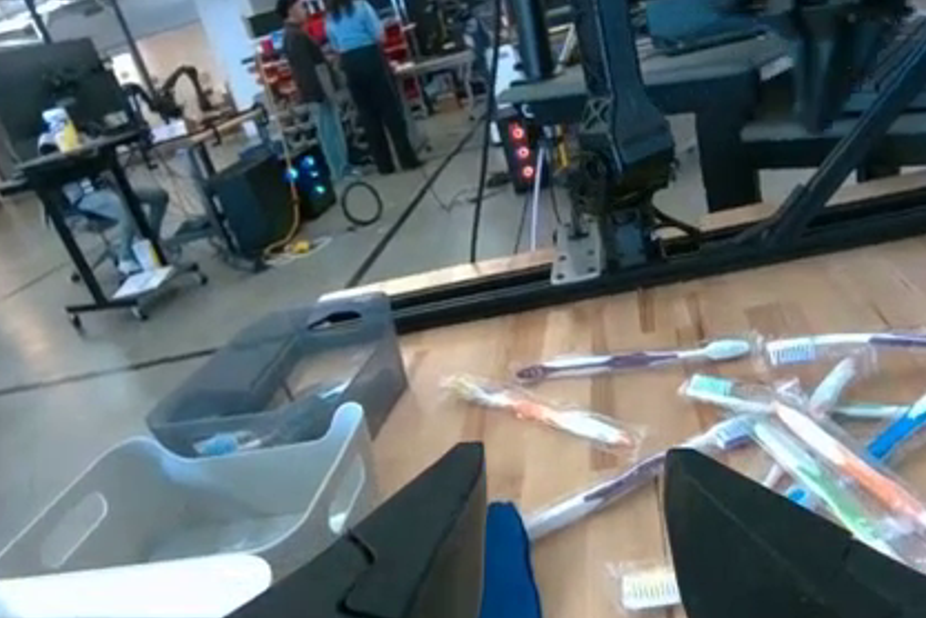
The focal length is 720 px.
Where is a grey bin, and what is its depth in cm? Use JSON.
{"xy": [156, 507], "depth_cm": 50.8}
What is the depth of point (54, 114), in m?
3.461
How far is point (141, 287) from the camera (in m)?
3.926
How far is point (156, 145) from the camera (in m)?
3.909
